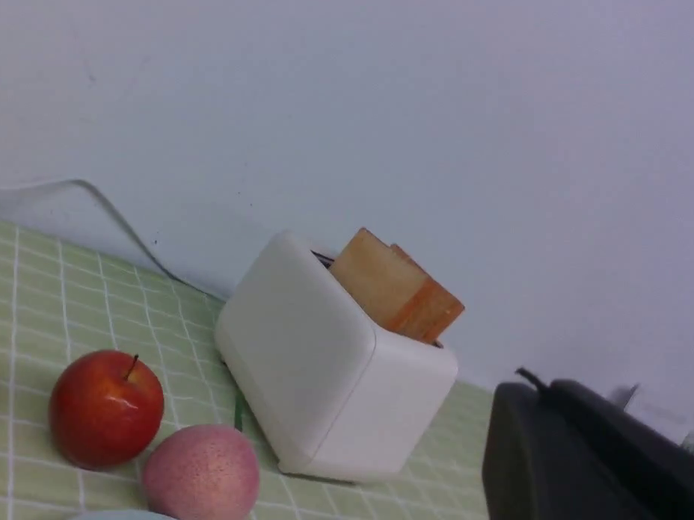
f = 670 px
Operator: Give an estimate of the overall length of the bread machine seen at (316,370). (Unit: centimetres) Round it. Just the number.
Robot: 24
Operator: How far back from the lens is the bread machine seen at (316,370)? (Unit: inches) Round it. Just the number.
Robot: 23
